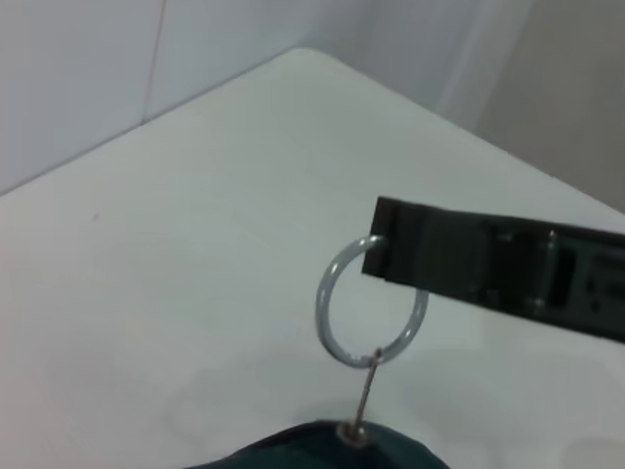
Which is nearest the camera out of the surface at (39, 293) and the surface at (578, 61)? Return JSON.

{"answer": "surface at (39, 293)"}

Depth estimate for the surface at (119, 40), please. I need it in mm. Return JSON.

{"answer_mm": 548}

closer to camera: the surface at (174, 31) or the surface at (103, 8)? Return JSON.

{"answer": "surface at (103, 8)"}

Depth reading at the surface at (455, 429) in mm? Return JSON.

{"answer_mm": 507}

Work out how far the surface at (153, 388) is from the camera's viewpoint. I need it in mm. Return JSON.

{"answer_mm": 466}

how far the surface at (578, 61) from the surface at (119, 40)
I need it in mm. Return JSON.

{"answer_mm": 1025}

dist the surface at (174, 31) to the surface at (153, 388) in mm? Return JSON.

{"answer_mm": 250}

